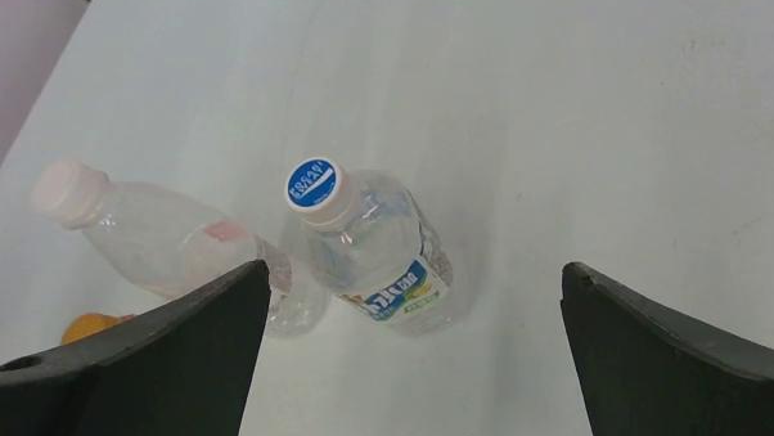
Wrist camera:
Q: quick one: does the blue-white label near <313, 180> move right or left to get to the white cap near <70, 192>?
A: left
Q: gripper too close to the bottle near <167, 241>. which way should it move sideways, left or right?
A: right
Q: In the direction the gripper is pointing, would moving 100 millimetres leave the fingertips short of the blue-white label?
A: No
